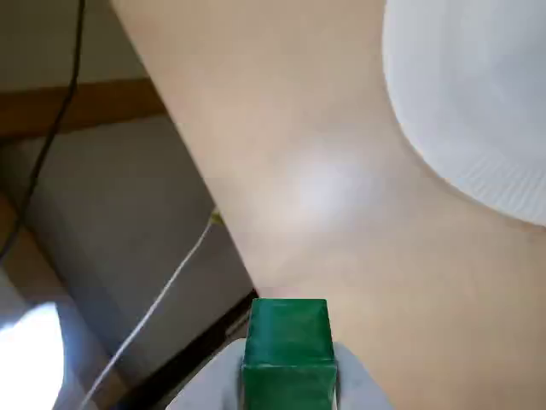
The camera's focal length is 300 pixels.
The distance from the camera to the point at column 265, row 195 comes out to 10.1 inches.
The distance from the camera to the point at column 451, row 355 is 8.7 inches.
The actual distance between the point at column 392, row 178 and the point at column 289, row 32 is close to 4.2 inches.
